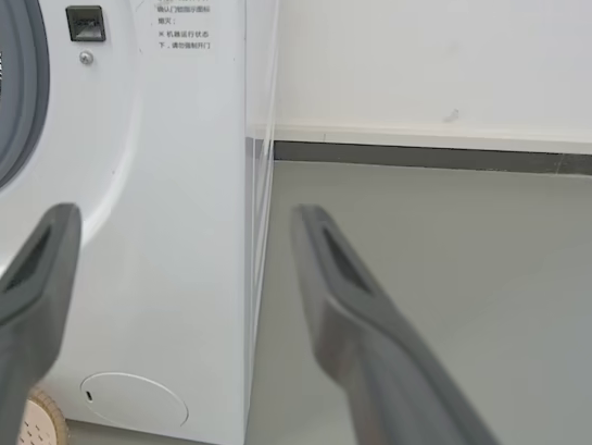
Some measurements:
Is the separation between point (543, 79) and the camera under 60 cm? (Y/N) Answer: N
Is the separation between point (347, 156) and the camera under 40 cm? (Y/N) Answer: N
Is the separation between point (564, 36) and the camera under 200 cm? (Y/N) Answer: Y
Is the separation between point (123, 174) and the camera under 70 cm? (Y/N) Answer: Y
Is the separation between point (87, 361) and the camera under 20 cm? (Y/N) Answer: N
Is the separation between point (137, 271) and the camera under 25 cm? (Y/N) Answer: N
